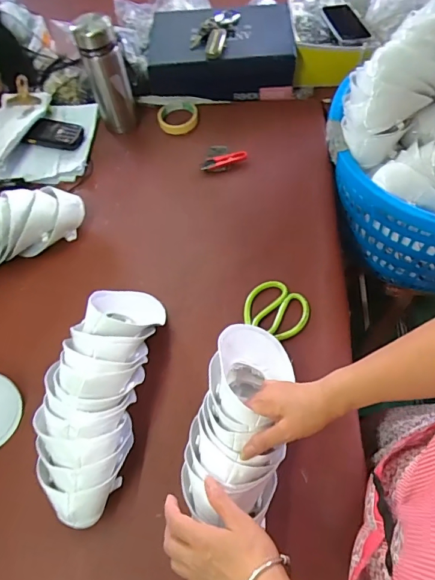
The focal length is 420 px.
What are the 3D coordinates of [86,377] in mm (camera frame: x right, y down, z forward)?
(-170, 114, 552)

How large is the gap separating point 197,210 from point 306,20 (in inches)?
20.81

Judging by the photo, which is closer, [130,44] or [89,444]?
[89,444]

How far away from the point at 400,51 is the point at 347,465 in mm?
628

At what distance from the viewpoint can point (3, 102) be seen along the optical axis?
99.9 cm

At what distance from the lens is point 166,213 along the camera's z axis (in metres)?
0.829

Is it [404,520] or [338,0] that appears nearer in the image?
[404,520]

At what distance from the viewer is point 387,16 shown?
913 mm

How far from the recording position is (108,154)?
92.4 centimetres

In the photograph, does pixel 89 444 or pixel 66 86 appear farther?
pixel 66 86

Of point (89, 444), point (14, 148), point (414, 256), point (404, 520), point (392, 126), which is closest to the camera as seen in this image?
point (404, 520)

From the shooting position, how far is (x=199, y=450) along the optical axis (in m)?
0.539

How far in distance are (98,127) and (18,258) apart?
1.172 ft

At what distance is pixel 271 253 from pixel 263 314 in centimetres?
11.6

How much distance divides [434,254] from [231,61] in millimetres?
572

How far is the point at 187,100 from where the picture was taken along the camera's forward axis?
95.6cm

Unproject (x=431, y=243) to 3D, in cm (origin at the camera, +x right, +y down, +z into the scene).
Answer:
(35.7, -7.8, 70.8)

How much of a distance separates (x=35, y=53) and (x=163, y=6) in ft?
1.140

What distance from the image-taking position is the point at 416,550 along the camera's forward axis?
0.303 m

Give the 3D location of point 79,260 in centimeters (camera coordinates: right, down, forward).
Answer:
(-25.3, -5.4, 77.4)

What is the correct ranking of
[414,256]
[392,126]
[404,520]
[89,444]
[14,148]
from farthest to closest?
[14,148]
[414,256]
[392,126]
[89,444]
[404,520]

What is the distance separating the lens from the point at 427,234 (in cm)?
67.8

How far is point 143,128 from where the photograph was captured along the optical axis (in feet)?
3.162
